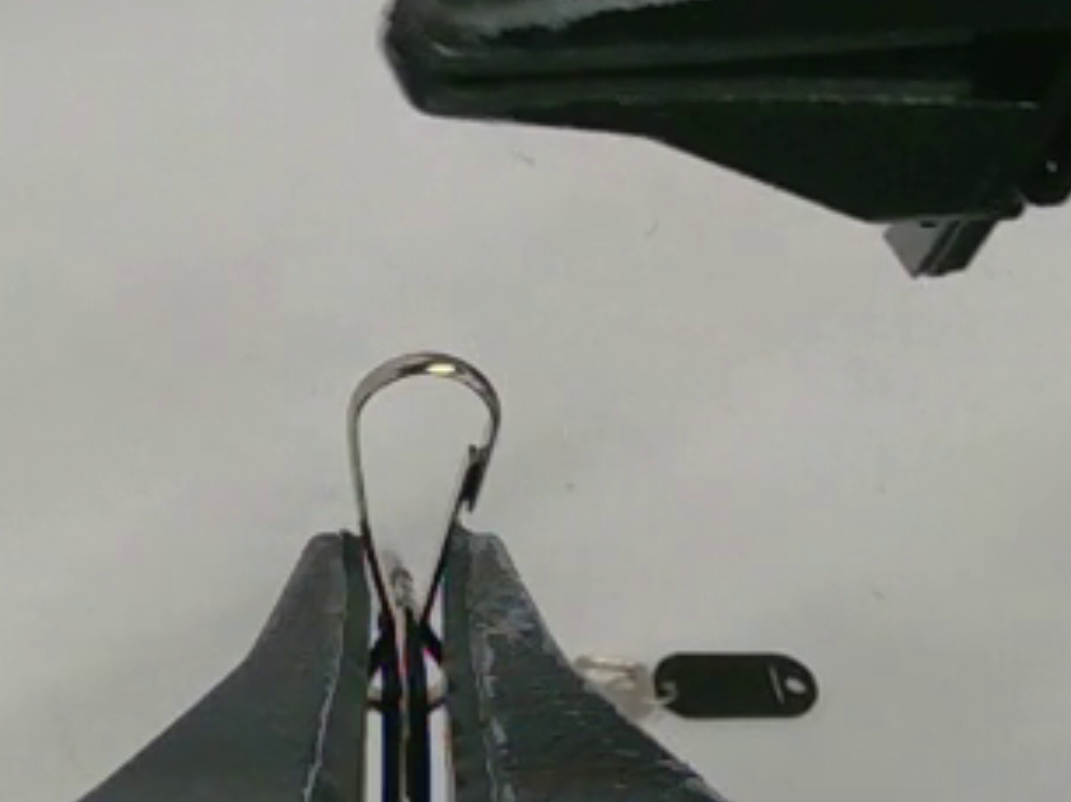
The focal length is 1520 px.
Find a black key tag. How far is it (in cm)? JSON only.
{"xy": [715, 684], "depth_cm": 43.2}
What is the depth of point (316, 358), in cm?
53.0
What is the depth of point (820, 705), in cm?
43.6
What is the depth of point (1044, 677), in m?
0.45
